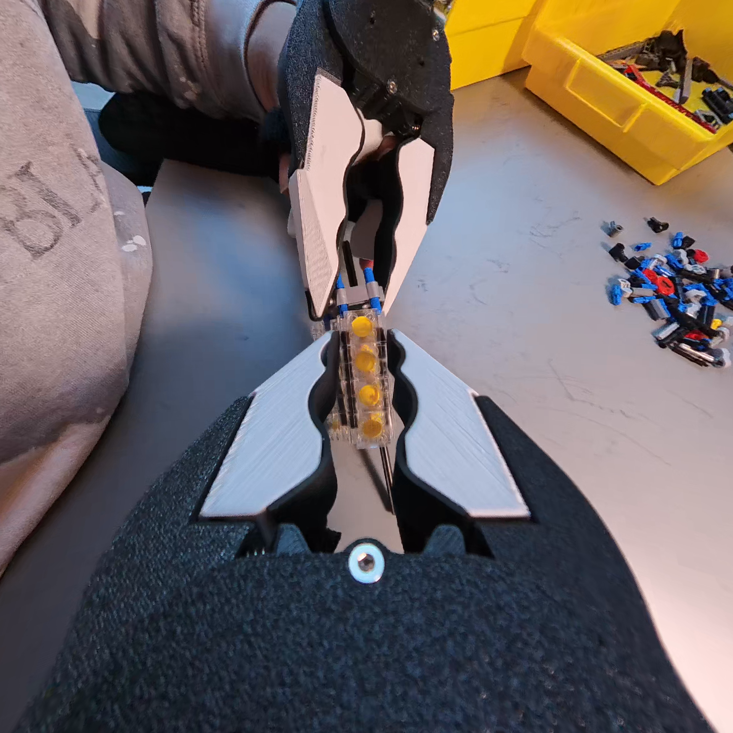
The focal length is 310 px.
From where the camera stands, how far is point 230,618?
1.79 inches

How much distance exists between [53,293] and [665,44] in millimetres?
709

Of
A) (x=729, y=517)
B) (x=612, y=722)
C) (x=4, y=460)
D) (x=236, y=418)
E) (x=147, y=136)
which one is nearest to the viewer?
(x=612, y=722)

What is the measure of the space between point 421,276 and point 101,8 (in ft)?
0.93

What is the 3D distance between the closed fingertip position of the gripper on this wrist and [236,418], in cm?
8.1

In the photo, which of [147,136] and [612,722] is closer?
[612,722]

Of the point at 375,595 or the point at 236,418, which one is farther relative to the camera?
the point at 236,418

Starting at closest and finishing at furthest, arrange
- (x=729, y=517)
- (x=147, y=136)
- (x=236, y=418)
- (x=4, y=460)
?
(x=236, y=418) → (x=4, y=460) → (x=729, y=517) → (x=147, y=136)

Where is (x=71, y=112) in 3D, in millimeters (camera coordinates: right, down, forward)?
(-155, -133, 161)

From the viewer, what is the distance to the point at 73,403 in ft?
0.50

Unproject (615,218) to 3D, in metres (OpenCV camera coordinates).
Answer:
(0.229, -0.136, 0.282)

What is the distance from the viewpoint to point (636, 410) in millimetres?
208

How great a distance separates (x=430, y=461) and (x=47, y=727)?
0.230 ft

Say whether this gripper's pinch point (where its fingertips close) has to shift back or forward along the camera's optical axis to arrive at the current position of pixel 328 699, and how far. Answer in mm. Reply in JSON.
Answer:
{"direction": "back", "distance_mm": 114}

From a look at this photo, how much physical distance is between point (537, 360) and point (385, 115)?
17.8cm

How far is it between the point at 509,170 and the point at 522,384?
22.2 cm

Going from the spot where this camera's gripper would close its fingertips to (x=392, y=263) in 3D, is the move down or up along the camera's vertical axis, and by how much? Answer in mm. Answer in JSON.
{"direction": "up", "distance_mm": 40}

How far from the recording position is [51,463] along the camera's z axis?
14.8cm

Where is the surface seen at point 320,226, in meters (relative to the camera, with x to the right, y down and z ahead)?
(-0.021, -0.064, 0.140)

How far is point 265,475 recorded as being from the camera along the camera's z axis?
0.07m

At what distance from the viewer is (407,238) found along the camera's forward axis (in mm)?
166

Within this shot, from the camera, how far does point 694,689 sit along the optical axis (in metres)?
0.15

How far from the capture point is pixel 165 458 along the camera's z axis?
170 mm

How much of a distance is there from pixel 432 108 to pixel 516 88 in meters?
0.30

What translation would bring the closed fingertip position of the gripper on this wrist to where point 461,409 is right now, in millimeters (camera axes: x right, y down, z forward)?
(28, 27, -62)

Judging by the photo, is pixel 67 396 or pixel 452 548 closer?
pixel 452 548

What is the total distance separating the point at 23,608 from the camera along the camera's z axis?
0.458 ft
